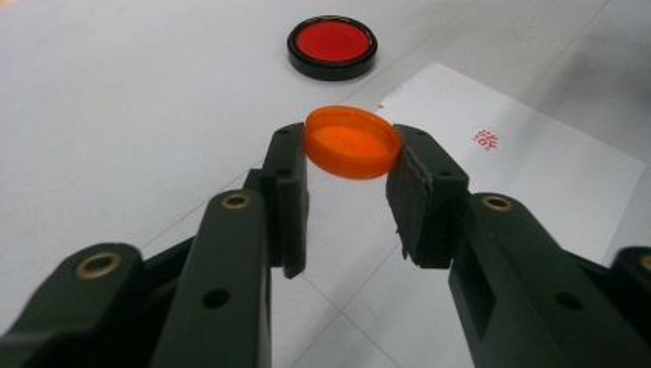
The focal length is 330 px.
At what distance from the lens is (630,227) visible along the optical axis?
18.1 cm

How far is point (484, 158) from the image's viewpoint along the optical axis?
206 mm

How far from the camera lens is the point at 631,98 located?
0.244m

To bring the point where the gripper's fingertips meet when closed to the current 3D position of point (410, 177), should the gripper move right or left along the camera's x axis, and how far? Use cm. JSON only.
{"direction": "right", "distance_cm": 1.8}

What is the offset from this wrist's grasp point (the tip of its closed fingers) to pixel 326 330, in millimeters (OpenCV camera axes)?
(-4, 69, 39)

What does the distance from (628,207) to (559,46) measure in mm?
163

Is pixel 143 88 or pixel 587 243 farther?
pixel 143 88

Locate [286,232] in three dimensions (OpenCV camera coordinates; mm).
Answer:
(-9, 12, 81)

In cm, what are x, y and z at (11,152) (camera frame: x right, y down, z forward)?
(-18.8, -1.9, 19.8)

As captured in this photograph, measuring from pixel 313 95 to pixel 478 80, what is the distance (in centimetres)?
12.6

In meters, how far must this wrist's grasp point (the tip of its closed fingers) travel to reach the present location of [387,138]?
0.021

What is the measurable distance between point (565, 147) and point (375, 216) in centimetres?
13.9

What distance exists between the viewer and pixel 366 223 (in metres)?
0.178

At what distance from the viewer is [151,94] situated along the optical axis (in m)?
0.232

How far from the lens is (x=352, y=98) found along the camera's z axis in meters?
0.235

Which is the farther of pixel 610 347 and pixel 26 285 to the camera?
pixel 26 285

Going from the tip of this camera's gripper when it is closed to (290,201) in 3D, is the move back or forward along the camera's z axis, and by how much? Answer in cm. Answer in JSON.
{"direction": "back", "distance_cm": 3.0}

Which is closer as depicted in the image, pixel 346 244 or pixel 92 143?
pixel 346 244

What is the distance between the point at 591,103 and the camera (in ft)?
0.789

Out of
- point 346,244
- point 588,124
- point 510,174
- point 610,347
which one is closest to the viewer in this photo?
point 610,347

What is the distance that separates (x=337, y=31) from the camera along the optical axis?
26.2 cm

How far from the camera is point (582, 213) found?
0.185m

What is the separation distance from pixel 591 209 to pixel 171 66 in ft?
0.962

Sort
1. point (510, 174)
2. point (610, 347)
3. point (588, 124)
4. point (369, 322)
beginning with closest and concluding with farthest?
1. point (610, 347)
2. point (369, 322)
3. point (510, 174)
4. point (588, 124)

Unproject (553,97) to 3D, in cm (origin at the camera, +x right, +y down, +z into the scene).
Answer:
(16.7, -6.4, 24.3)

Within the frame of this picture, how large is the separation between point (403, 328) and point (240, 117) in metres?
0.160

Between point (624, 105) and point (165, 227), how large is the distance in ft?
1.043
